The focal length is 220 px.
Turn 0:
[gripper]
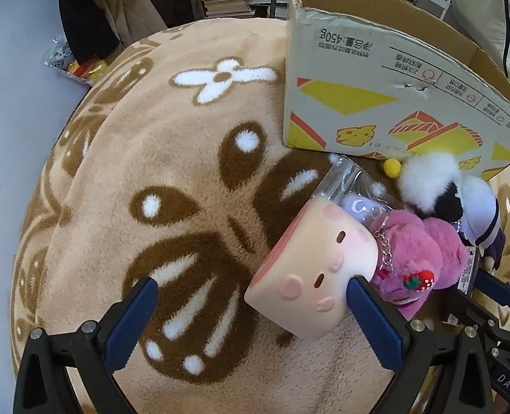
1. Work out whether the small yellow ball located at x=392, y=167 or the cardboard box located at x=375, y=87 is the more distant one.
the small yellow ball
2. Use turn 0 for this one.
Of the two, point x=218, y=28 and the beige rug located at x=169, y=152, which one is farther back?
point x=218, y=28
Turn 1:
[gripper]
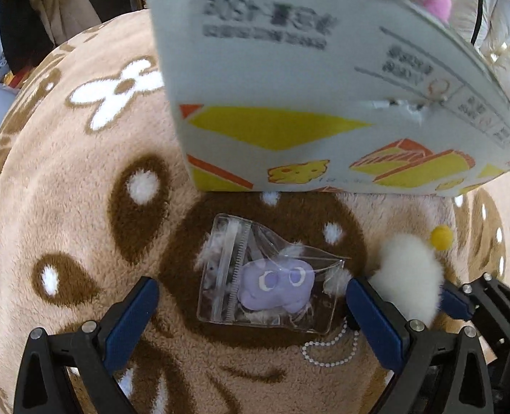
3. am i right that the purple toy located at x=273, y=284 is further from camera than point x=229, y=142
yes
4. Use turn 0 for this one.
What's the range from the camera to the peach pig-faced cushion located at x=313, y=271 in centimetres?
10.1 centimeters
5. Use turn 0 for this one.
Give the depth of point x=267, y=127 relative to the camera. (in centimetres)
17.5 centimeters
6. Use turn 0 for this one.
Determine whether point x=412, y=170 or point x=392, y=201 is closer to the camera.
point x=412, y=170
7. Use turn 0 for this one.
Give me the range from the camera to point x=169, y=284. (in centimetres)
14.5 centimeters
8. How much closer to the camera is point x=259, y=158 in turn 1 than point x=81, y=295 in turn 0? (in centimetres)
5.9 centimeters
